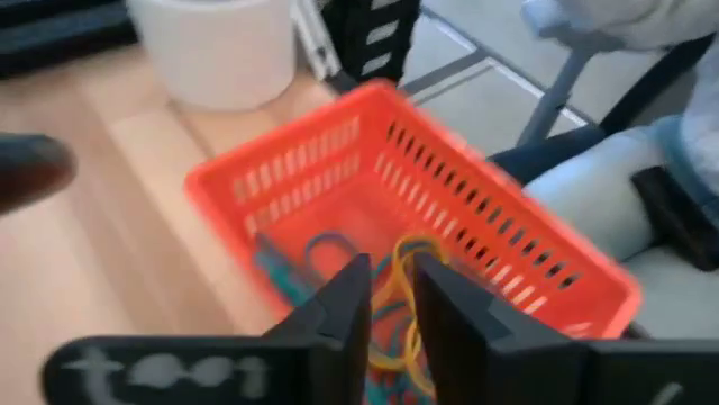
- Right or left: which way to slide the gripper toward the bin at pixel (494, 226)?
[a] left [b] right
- b
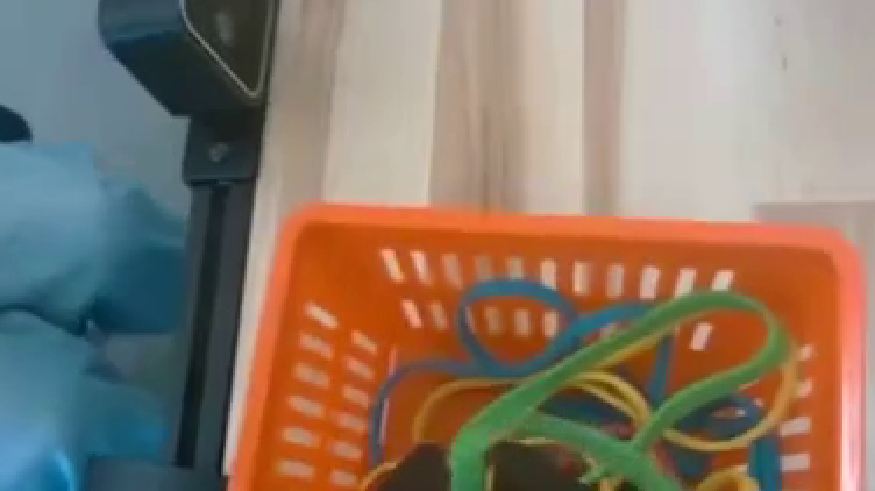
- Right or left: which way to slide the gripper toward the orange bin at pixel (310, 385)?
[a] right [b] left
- b
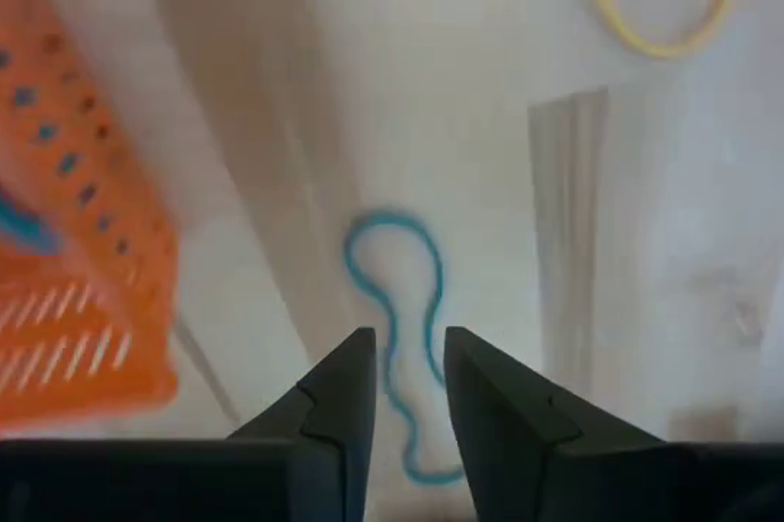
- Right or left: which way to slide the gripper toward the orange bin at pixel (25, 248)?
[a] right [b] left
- b
